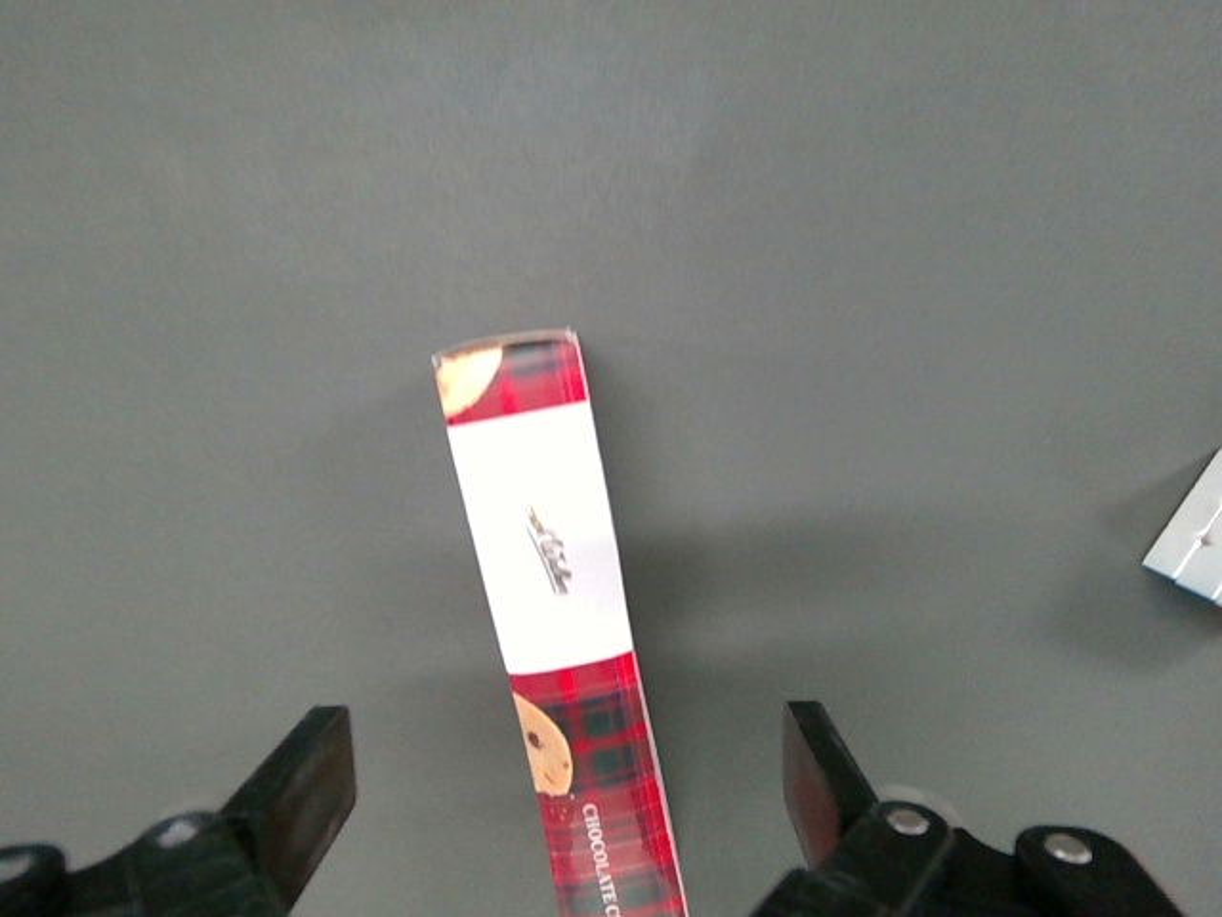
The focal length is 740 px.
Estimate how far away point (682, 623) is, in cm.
30.9
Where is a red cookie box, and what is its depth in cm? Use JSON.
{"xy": [562, 633], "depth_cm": 22.0}
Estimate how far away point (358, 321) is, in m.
0.282
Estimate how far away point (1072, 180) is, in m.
0.277
